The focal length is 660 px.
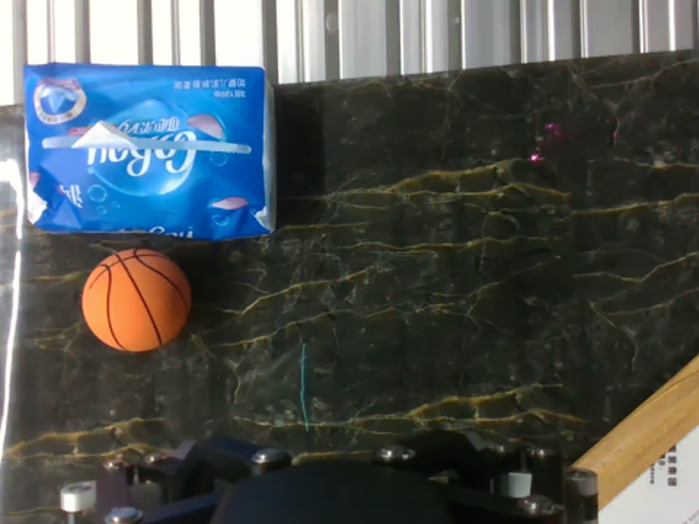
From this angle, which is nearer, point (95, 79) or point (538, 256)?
point (95, 79)

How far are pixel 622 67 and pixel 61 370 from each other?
1.336ft

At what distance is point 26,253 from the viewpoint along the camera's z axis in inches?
16.40

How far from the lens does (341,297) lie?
42.3cm

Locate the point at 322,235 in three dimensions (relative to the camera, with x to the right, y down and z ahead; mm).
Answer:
(-17, -17, 422)

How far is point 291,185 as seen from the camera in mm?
421

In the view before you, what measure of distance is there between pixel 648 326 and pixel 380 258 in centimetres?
17.8

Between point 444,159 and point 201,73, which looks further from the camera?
point 444,159

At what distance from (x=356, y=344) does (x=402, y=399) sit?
4.7 centimetres

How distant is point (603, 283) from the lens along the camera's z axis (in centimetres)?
42.7

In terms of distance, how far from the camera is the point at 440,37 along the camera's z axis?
42.6 cm

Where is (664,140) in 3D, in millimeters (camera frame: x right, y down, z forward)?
(203, -78, 427)

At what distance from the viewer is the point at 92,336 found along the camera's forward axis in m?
0.42

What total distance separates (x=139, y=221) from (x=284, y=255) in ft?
0.30

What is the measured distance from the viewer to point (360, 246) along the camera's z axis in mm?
423

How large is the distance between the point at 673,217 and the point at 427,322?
17.2 cm

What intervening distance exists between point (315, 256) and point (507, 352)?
0.14 m

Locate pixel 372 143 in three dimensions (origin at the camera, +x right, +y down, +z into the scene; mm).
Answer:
(15, -76, 422)

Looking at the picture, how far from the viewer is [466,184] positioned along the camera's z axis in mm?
424

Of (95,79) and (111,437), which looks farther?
(111,437)

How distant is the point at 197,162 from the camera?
366mm
